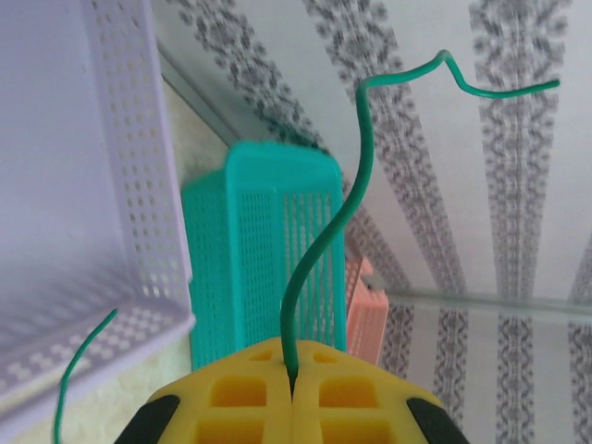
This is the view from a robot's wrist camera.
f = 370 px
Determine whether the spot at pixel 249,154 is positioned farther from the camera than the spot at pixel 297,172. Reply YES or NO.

NO

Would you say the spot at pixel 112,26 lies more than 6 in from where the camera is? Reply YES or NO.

YES

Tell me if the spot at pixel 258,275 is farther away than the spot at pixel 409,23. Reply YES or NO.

YES

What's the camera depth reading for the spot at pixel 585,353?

Somewhere near 30.1 in.

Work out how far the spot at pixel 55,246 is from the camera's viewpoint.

Roughly 12.0 in from the viewpoint.

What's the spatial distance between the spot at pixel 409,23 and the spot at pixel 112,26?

Straight line: 10.3 in.

